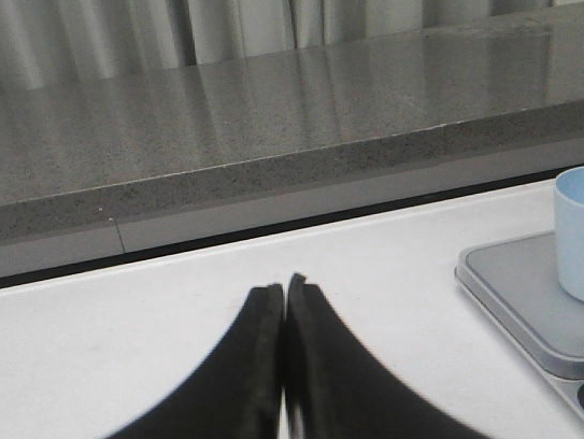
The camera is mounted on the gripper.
**Are the camera and point (386, 31) separated by more than 30 in? Return JSON.**
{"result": true}

**what is distance of point (228, 435) to the camera
Use inches. Return JSON.**
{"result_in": 2.5}

**What's the spatial distance between point (228, 435) and point (333, 210) in inches? Return JSON.**
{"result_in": 21.9}

**Farther one, point (275, 380) or point (309, 199)? Return JSON.**
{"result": "point (309, 199)"}

